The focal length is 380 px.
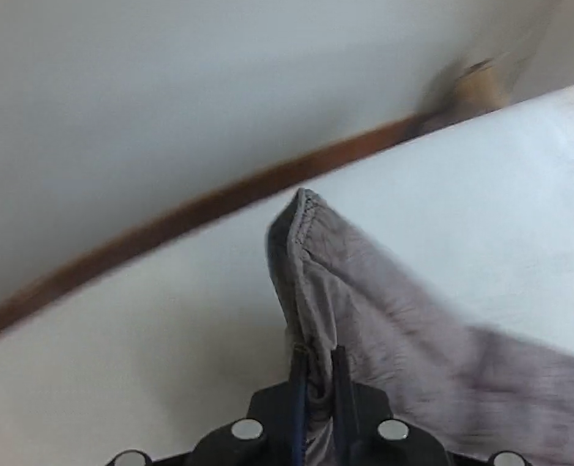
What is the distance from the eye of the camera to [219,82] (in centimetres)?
76.0

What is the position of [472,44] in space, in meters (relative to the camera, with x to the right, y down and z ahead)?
(0.673, -0.730, 1.164)

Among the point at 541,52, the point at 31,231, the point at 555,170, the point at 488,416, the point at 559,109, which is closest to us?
the point at 488,416

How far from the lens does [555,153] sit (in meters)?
0.394

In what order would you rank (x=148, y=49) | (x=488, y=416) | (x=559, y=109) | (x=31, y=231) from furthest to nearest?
(x=31, y=231) → (x=148, y=49) → (x=559, y=109) → (x=488, y=416)

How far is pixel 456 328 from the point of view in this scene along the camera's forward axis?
0.755 feet

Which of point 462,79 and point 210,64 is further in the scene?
point 462,79

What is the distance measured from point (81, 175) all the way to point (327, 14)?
25.47 inches

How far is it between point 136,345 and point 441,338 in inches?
7.29

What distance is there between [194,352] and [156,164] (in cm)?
71.3

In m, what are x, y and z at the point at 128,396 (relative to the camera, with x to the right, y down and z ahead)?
(-0.085, 0.084, 0.173)

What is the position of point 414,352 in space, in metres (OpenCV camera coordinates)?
(0.076, 0.071, 0.207)

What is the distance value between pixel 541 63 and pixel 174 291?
179.4 cm

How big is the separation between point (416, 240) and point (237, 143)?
0.736 metres

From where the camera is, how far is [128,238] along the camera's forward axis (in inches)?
36.45

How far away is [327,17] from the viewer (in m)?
0.779

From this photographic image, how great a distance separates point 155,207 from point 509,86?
5.244 feet

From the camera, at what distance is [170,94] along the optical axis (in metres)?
0.708

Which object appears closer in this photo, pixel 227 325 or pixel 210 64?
pixel 227 325

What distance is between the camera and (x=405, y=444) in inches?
2.75

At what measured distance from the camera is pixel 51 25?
1.470 ft

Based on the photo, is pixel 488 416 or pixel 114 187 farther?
pixel 114 187

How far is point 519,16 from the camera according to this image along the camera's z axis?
1146 millimetres
